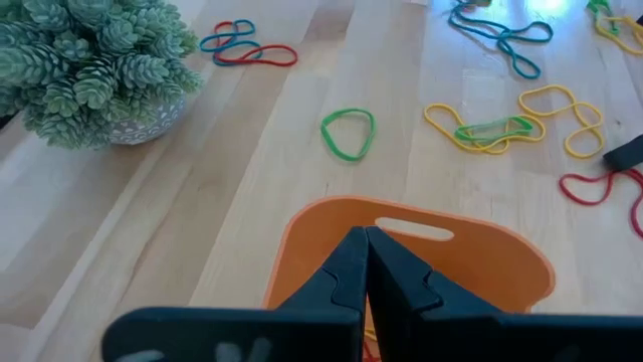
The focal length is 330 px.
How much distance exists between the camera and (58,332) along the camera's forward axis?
217mm

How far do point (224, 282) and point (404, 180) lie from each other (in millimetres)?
171

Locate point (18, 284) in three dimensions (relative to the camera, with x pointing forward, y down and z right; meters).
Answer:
(0.233, 0.072, -0.221)

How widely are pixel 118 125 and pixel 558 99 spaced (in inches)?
16.93

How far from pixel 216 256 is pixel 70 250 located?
0.367ft

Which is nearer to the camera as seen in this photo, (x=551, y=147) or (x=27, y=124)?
(x=27, y=124)

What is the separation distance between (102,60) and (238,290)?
0.591ft

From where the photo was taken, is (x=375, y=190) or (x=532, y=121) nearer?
(x=375, y=190)

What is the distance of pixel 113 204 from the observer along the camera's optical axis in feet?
0.88

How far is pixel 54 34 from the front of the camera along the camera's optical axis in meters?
0.20

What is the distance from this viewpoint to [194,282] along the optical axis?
23.8 cm

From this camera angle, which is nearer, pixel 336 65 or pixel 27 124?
pixel 27 124

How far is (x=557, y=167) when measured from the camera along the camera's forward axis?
30.2cm

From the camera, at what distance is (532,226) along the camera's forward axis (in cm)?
26.9

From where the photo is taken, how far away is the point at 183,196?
274 mm

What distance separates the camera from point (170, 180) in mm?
282

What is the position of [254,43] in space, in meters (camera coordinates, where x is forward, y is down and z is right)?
(0.381, -0.165, -0.082)

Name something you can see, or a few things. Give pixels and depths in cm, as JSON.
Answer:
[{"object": "orange bin", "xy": [432, 252], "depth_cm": 21.6}, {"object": "spiky green plant", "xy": [91, 70], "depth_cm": 20.4}]
